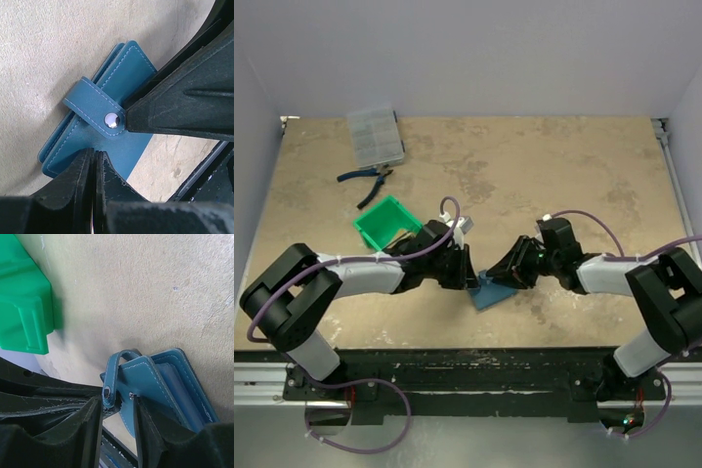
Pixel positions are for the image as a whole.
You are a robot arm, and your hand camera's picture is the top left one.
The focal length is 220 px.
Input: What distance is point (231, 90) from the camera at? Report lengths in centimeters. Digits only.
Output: 11.8
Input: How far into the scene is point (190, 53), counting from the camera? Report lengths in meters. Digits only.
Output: 0.148
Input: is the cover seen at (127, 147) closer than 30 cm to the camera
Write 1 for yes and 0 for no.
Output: 1
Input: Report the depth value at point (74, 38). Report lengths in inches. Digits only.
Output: 5.7
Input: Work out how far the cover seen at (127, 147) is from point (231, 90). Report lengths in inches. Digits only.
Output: 3.3
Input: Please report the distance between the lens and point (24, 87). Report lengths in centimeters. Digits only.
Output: 13.0
